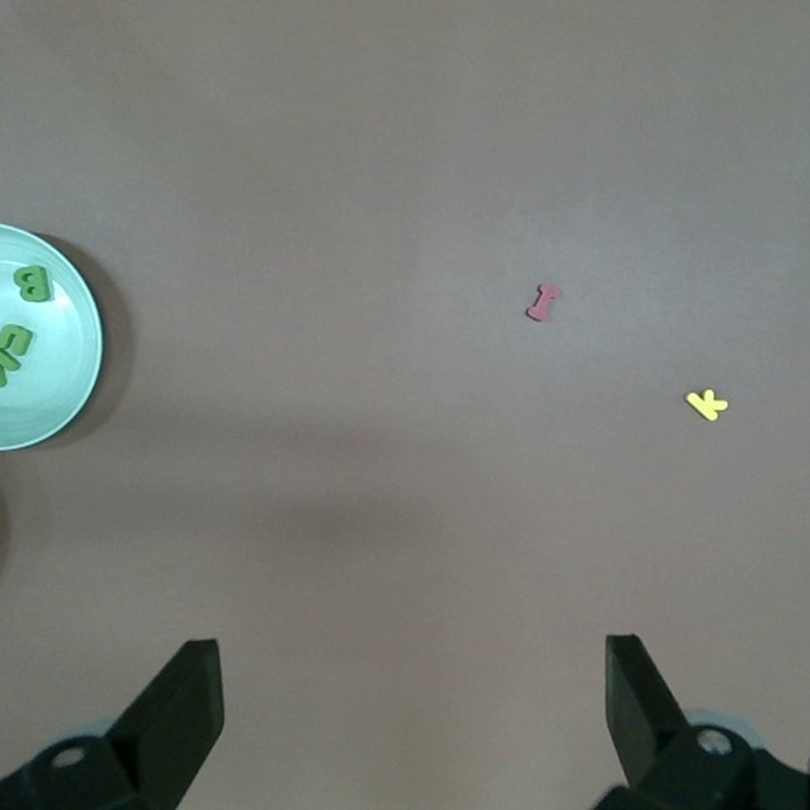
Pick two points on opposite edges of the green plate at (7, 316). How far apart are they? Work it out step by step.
Actual size ≈ 19.3 cm
Edges: (9, 226), (9, 448)
Size in pixels = 448 - 226 = 222 px
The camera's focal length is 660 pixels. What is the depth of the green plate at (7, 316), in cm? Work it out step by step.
Depth = focal length * actual size / size in pixels = 660 * 19.3 / 222 = 57.4 cm
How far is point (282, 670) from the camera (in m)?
0.619
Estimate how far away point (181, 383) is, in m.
0.594
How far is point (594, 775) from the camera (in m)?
0.632
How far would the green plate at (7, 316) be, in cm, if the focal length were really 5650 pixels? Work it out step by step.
Depth = focal length * actual size / size in pixels = 5650 * 19.3 / 222 = 491.2 cm
